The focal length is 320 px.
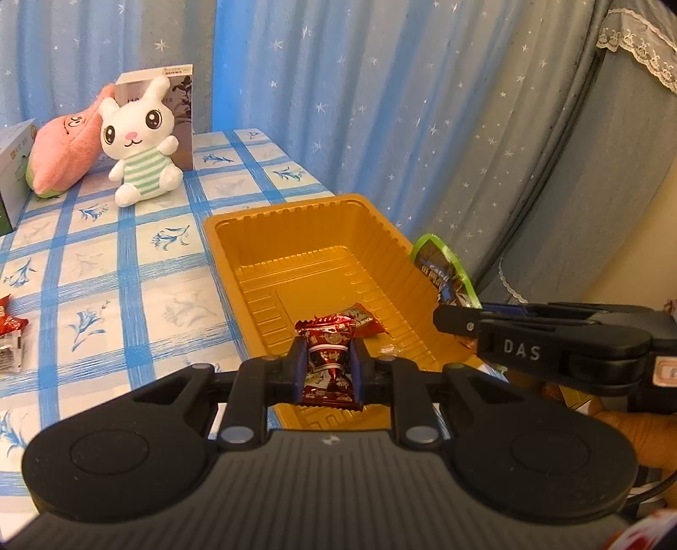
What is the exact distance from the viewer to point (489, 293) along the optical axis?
1226mm

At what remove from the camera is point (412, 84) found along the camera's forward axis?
748 millimetres

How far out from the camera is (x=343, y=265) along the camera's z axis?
1.367 feet

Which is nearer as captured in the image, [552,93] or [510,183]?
[552,93]

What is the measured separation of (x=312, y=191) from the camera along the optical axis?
0.532 m

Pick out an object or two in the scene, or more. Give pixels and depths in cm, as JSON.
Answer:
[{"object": "ribbed orange plastic tray", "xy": [296, 220], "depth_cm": 39.0}]

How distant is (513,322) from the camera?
130 millimetres

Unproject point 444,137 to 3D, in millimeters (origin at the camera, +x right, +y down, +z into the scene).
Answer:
(358, -408, 890)

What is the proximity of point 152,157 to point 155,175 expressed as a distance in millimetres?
29

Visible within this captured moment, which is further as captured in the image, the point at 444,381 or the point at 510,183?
the point at 510,183

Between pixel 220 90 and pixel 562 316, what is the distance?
0.786 m

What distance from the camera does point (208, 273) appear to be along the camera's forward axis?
1.192 ft

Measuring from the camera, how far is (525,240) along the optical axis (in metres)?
1.049

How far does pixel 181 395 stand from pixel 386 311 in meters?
0.320

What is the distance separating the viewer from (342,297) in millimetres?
377

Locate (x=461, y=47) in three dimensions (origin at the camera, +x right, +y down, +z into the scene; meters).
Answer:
(0.377, -0.633, 0.687)

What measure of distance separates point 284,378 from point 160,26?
712 millimetres

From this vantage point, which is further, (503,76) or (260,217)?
(503,76)
